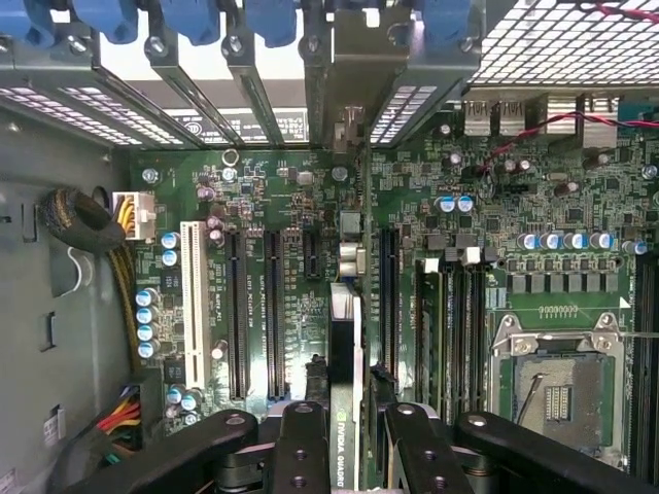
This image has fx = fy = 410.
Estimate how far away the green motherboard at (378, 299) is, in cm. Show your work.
Actual size ~ 26.2 cm
Opposite edges: (161, 299), (636, 299)
Apparent size = 636 - 161 = 475 px
Distance = focal length * actual size / apparent size = 410 * 26.2 / 475 = 22.6 cm
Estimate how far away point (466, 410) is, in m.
0.223
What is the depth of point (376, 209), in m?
0.218
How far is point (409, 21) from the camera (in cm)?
10.3
